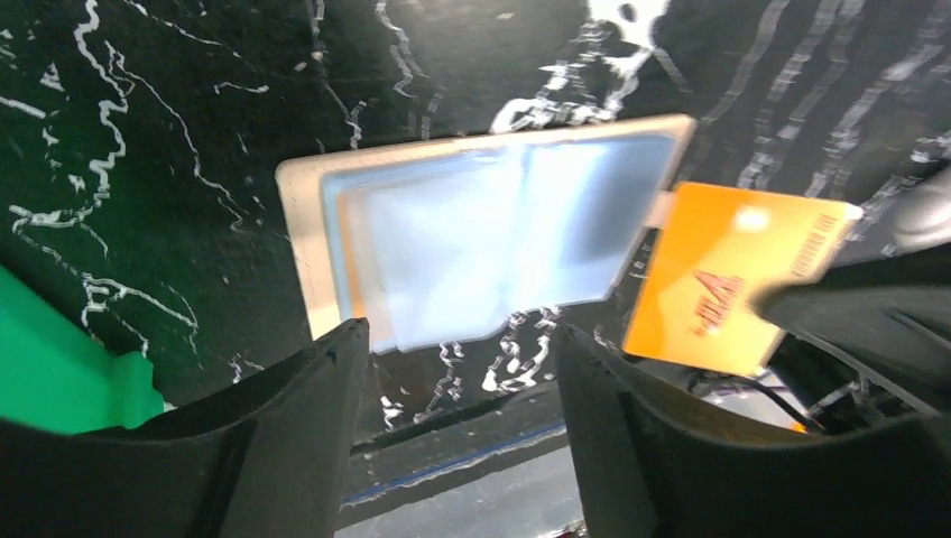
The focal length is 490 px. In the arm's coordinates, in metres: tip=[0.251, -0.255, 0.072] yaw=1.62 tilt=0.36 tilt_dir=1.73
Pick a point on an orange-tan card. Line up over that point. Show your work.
Orange-tan card: pixel (747, 241)
Spot straight below the gripper: (414, 231)
Error right in the picture ≈ 0.100 m
Error up in the picture ≈ 0.011 m (measured in the arm's xy plane; from this camera angle, the point appears below the landing spot)
Picture right, in the arm's axes = (cos(yaw), sin(yaw)) = (cos(1.62), sin(1.62)) = (-0.049, 0.999)
Picture up, in the arm's axes = (-sin(yaw), cos(yaw)) = (-0.999, -0.049)
Move = error right · picture right + error up · picture up = 0.100 · (-0.049, 0.999) + 0.011 · (-0.999, -0.049) = (-0.016, 0.099) m
Goal = tip + move = (0.251, -0.255) + (-0.016, 0.099) = (0.235, -0.156) m
Distance to move = √((-0.016)² + 0.099²) = 0.100 m
Lined up before the move (within 0.02 m)? 0.100 ≥ 0.02, so no
